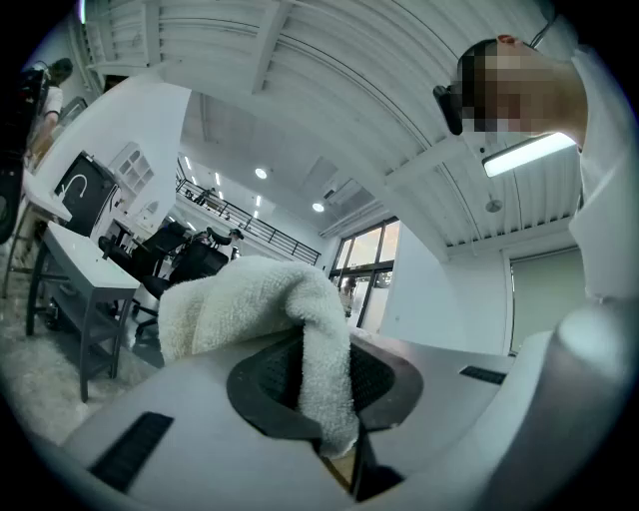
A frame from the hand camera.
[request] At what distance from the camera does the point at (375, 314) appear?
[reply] 3.95 meters
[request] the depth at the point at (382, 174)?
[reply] 1.83 meters
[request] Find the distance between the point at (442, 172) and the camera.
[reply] 1.47 meters
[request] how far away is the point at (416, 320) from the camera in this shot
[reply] 2.57 meters
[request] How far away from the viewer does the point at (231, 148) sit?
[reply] 4.24 meters
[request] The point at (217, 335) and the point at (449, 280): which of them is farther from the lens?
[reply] the point at (449, 280)
